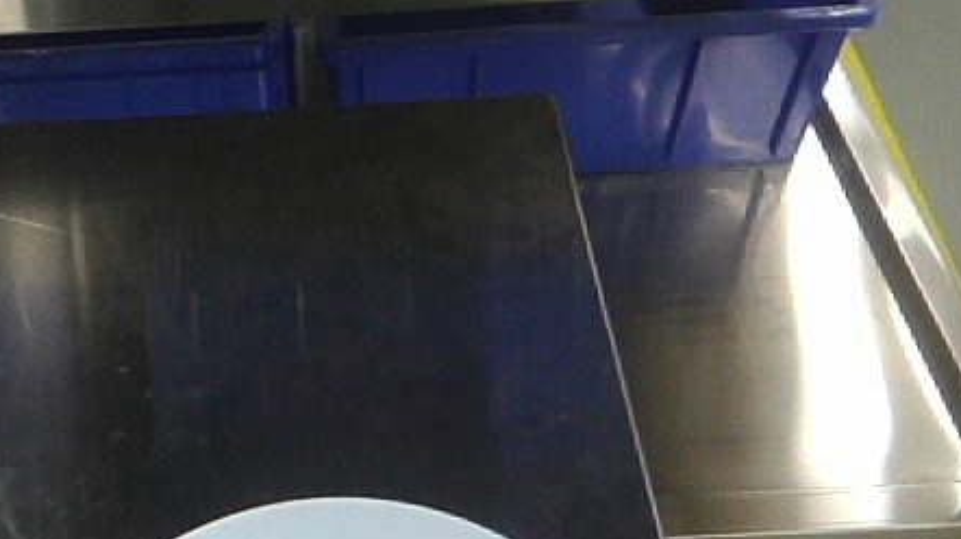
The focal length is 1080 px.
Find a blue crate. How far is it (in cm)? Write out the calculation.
Position in the image: (688, 79)
Edge pixels: (340, 102), (830, 70)
Size in the image = √((830 - 340)² + (102 - 70)²) = 491 px
Actual size ≈ 46.1 cm
Distance = focal length × actual size / size in the image = 1080 × 46.1 / 491 = 101.4 cm
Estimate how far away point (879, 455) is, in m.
0.851
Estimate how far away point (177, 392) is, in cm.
38.9
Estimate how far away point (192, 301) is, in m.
0.416
